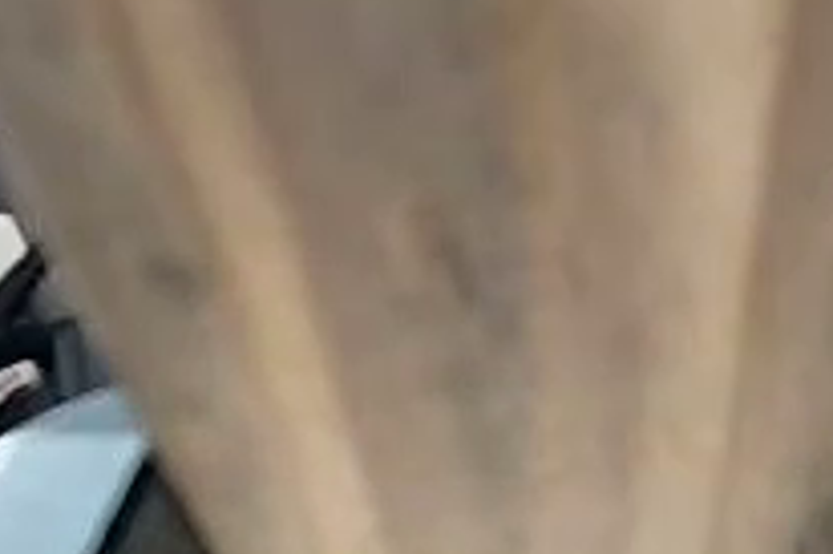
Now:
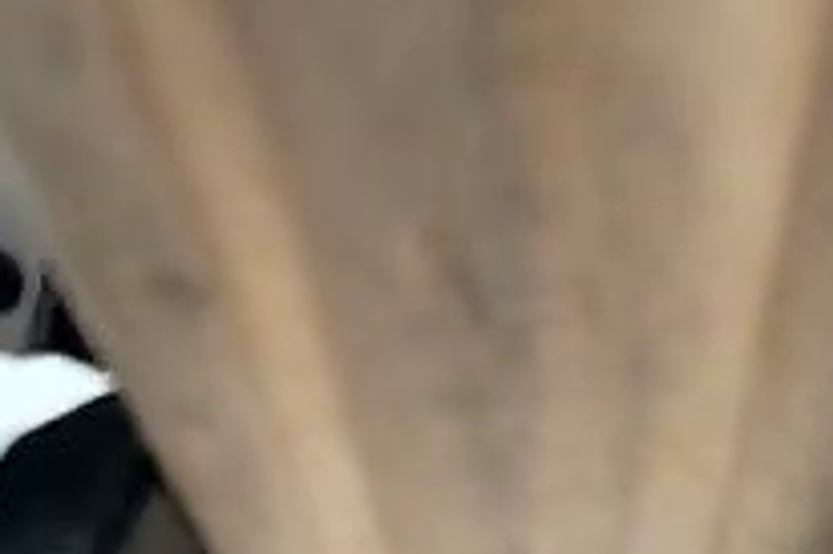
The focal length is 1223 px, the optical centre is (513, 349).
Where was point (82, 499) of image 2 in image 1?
on the gripper
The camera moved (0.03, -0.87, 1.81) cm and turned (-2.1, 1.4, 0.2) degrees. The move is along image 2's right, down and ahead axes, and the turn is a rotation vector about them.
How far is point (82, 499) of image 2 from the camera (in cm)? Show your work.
In image 1: it moves with the camera, so can't triangulate
Depth by eye: about 6.6 cm
